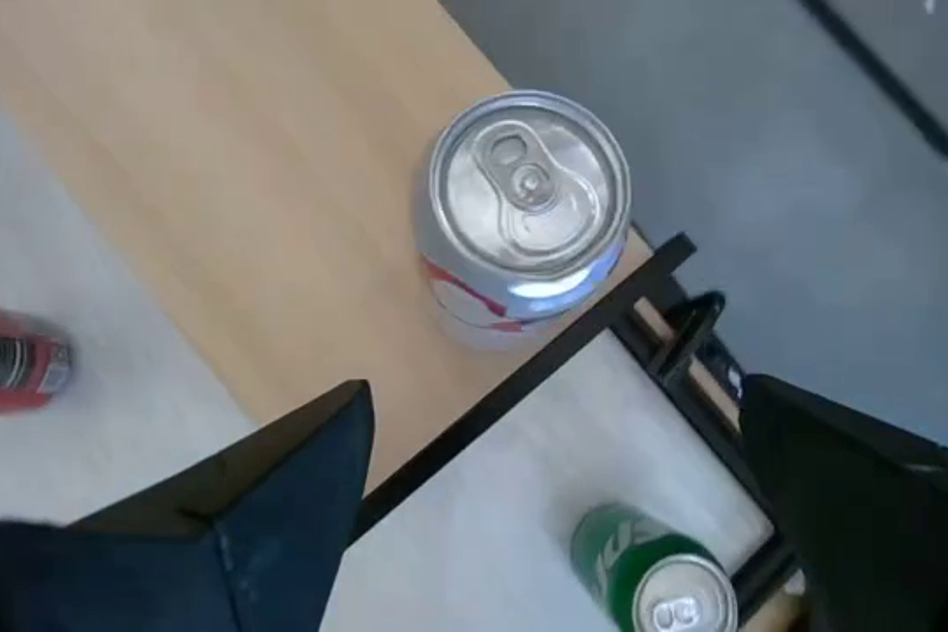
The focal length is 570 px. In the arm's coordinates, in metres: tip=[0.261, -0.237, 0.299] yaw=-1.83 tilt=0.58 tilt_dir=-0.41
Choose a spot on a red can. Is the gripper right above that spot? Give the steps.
Red can: pixel (6, 350)
Going straight down, the gripper lands at: (500, 423)
Error right in the picture ≈ -0.267 m
Error up in the picture ≈ 0.040 m
Picture right, in the arm's axes = (cos(yaw), sin(yaw)) = (cos(-1.83), sin(-1.83)) = (-0.256, -0.967)
Picture up, in the arm's axes = (-sin(yaw), cos(yaw)) = (0.967, -0.256)
Move = error right × picture right + error up × picture up = -0.267 × (-0.256, -0.967) + 0.040 × (0.967, -0.256) = (0.107, 0.248) m
New position = tip + move = (0.261, -0.237) + (0.107, 0.248) = (0.368, 0.011) m
Length of the move = √(0.107² + 0.248²) = 0.270 m
Lined up (within 0.02 m)? 0.270 ≥ 0.02, so no
